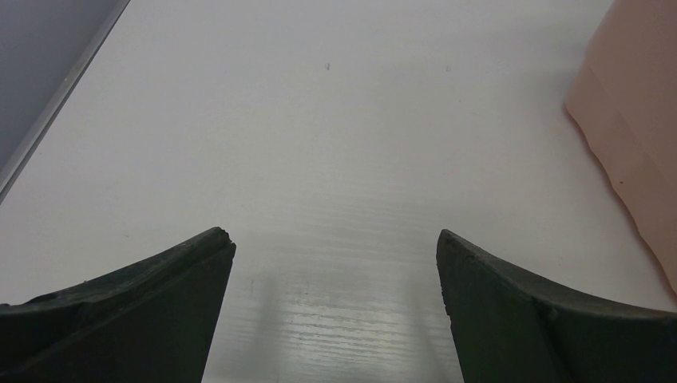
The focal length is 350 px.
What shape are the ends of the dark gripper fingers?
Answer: They narrow toward blunt, rounded tips.
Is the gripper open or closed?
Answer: It's open.
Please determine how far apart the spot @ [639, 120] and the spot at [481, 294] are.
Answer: Approx. 15.3 cm.
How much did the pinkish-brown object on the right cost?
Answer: Can't tell its price from the photo.
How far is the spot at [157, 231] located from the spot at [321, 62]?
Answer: Approx. 17.0 cm.
